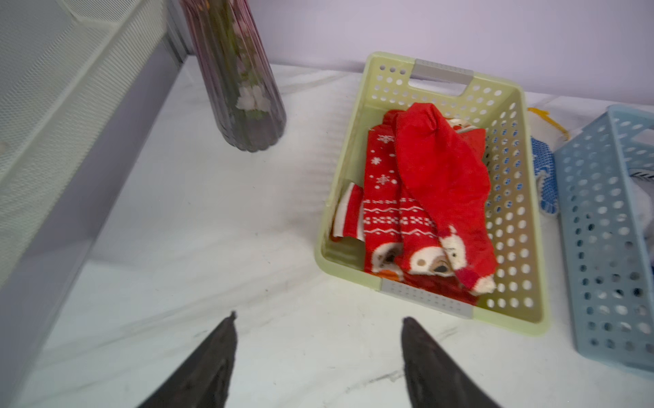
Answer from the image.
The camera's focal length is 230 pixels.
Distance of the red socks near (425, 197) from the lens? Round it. 0.26 metres
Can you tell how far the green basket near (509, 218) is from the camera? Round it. 0.26 metres
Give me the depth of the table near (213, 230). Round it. 0.30 metres
